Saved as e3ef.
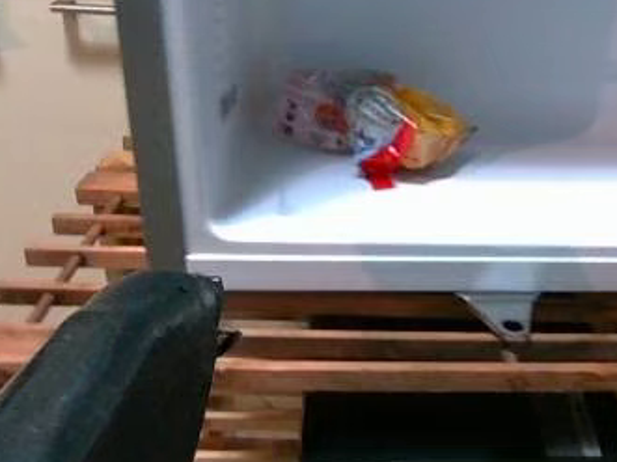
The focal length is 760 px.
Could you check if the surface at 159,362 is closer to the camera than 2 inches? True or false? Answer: false
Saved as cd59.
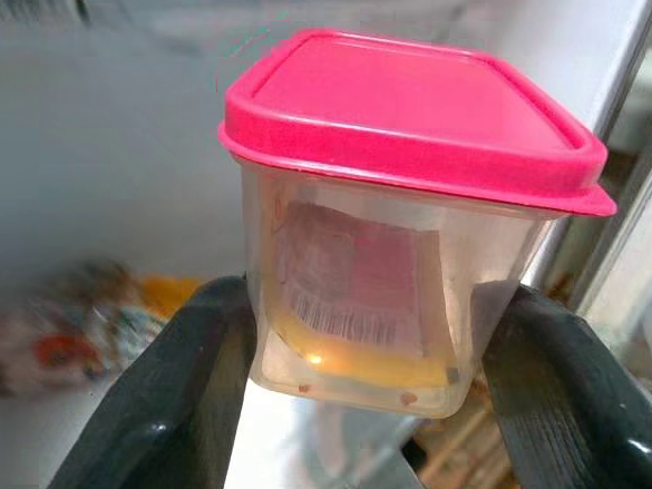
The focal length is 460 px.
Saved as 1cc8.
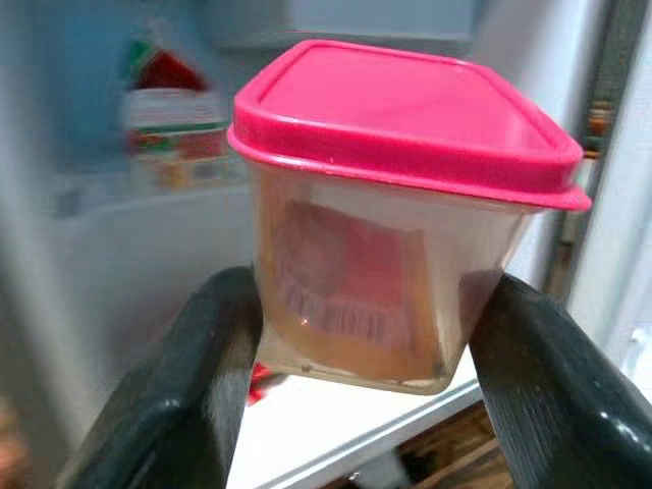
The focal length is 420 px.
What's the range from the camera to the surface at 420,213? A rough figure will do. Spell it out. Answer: three inches
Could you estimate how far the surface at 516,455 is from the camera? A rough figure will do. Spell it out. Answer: three inches
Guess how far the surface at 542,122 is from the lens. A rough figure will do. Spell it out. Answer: three inches
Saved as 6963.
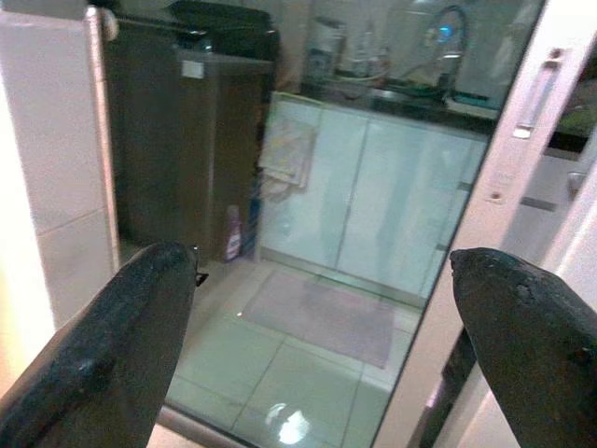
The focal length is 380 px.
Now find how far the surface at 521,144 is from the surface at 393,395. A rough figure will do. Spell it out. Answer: eighteen inches
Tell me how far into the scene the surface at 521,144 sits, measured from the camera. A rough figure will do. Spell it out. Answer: seventeen inches
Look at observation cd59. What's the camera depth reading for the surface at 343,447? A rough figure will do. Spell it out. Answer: nine inches
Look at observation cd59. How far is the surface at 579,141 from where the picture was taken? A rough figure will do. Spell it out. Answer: three inches
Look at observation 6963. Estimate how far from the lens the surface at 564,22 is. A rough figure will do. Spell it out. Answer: fifteen inches
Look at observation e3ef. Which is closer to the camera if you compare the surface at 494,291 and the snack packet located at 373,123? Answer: the surface at 494,291
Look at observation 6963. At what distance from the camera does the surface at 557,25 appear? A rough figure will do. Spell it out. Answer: fifteen inches
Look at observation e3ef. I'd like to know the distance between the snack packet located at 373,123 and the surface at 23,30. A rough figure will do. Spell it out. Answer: twenty inches
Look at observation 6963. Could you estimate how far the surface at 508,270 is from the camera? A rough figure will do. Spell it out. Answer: three inches
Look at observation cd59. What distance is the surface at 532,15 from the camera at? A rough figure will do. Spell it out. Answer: ten inches
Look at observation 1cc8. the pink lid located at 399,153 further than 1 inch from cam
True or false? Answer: true
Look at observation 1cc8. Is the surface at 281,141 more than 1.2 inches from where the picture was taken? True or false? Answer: true
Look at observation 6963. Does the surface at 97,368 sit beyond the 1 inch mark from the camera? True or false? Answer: true
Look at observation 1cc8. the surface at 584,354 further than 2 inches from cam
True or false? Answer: true
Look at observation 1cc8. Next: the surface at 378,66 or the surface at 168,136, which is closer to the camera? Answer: the surface at 378,66
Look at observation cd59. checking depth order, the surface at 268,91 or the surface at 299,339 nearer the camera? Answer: the surface at 268,91
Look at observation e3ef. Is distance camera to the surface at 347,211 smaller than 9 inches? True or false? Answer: false
